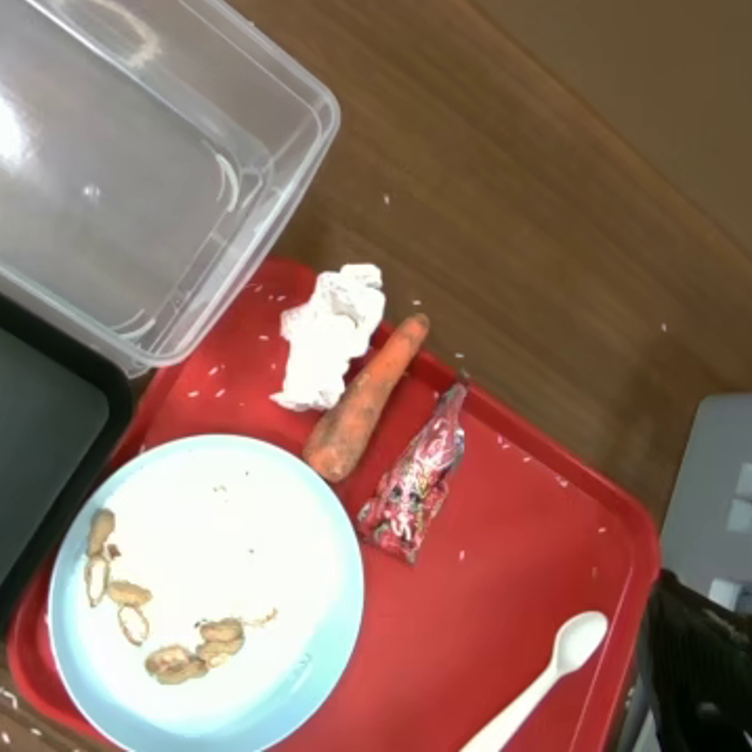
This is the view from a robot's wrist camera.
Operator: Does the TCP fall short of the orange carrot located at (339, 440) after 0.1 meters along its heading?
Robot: yep
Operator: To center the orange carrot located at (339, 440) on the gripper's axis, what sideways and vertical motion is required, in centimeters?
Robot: right: 1.5 centimeters, then down: 14.9 centimeters
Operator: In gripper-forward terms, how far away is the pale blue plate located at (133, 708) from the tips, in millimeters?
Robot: approximately 188 millimeters
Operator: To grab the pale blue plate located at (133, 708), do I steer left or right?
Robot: left
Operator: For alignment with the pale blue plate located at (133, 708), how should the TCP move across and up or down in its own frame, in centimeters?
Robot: left: 10.2 centimeters, then down: 26.3 centimeters
